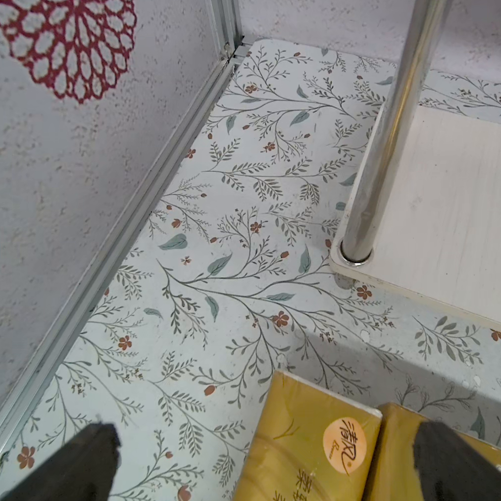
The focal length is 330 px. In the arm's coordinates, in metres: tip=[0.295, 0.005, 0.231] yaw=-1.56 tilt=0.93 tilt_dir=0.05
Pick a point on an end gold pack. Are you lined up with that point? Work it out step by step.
End gold pack: pixel (299, 471)
Going straight down, the gripper lands at: (289, 434)
Offset right in the image ≈ 0.007 m
Offset up in the image ≈ -0.021 m
Image right, in the arm's axes = (cos(yaw), sin(yaw)) = (cos(-1.56), sin(-1.56)) = (0.011, -1.000)
Image up, in the arm's axes = (-sin(yaw), cos(yaw)) = (1.000, 0.011)
Move = offset right × image right + offset up × image up = 0.007 × (0.011, -1.000) + (-0.021) × (1.000, 0.011) = (-0.021, -0.007) m
New position = tip + move = (0.295, 0.005) + (-0.021, -0.007) = (0.274, -0.002) m
Length of the move = √((-0.021)² + (-0.007)²) = 0.022 m
Lined up (within 0.02 m)? 0.022 ≥ 0.02, so no
